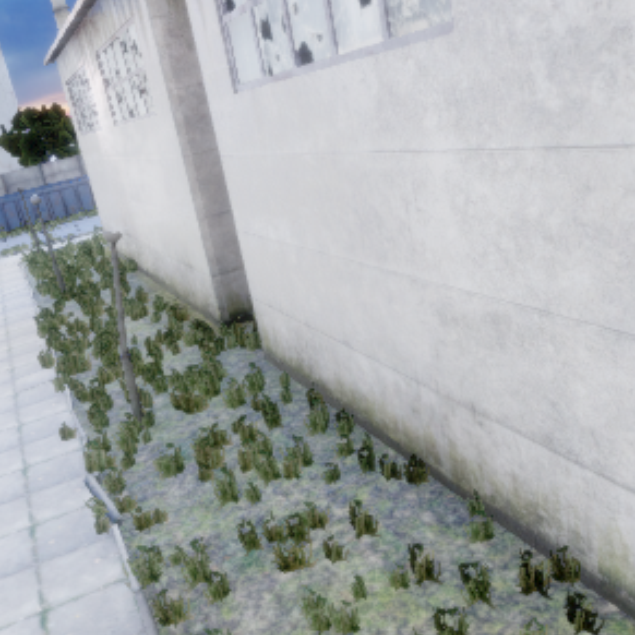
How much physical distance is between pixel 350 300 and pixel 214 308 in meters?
7.29

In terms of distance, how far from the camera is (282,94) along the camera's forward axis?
9377 millimetres

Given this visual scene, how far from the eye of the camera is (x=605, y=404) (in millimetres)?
5743

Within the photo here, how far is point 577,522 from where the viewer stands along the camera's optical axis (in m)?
6.48

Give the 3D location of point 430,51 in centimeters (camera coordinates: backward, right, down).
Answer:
(-639, 95, -232)

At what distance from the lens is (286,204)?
10339mm

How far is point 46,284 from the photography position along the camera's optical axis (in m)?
23.4

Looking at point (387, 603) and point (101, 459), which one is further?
point (101, 459)

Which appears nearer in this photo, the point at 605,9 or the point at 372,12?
the point at 605,9

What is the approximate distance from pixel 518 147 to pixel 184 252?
40.8 ft

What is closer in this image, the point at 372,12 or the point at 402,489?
the point at 402,489

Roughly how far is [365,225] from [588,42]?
3.75 metres

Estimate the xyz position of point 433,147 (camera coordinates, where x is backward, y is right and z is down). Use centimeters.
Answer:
(-677, 103, -157)

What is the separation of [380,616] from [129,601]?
8.97 feet

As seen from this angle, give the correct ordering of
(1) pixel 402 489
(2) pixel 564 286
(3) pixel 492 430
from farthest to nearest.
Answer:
(1) pixel 402 489 > (3) pixel 492 430 > (2) pixel 564 286

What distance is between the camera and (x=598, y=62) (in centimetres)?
489

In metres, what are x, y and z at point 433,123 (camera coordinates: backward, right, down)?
(-6.66, 1.01, -1.77)

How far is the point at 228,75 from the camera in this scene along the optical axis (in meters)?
11.0

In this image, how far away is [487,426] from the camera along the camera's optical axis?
7315 millimetres

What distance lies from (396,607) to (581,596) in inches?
64.6

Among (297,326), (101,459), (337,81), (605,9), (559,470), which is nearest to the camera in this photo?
(605,9)

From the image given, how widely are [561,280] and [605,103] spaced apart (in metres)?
1.40

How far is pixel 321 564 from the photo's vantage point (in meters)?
7.44
